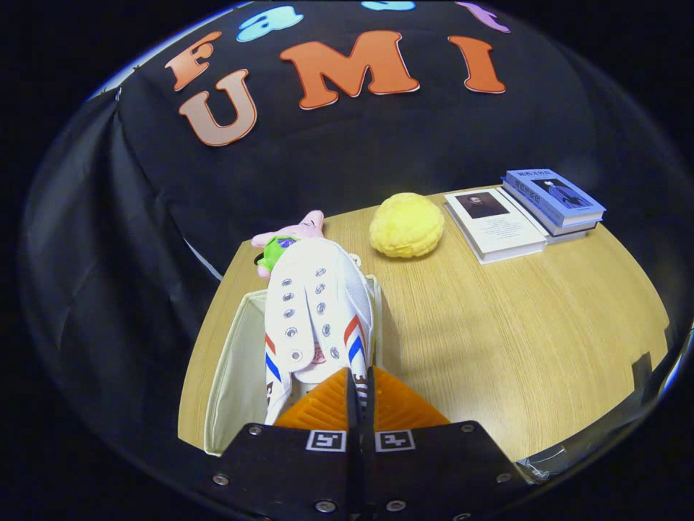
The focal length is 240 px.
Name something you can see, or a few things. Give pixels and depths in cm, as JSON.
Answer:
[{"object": "yellow round cushion", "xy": [406, 225], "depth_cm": 44.0}, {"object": "open white storage box", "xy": [238, 354], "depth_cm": 24.5}, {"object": "white sneaker", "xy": [316, 311], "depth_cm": 15.1}, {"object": "white book", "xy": [497, 223], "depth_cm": 45.8}, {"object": "wooden table", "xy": [515, 333], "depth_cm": 29.3}]

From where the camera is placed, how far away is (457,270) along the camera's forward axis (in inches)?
17.14

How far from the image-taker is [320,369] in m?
0.133

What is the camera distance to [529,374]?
23.1 cm

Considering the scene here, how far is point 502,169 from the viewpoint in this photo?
660 millimetres

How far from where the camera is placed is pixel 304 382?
131 mm

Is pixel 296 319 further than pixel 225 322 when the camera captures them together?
No

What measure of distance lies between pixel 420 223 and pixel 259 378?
15.92 inches

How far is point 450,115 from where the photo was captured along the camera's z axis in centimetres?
55.2

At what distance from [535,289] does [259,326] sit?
18.73 inches

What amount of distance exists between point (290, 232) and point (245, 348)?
31.6 centimetres

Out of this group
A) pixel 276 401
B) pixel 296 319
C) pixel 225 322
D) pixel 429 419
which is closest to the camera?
pixel 429 419

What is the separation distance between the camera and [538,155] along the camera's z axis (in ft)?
1.909

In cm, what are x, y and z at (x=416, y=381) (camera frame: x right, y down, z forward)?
(9.9, 20.2, 29.3)

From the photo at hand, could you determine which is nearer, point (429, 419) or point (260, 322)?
point (429, 419)

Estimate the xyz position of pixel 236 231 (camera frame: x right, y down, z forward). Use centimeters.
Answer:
(-45.7, -13.8, 90.4)

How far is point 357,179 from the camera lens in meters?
0.748

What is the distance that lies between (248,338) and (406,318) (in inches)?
10.17
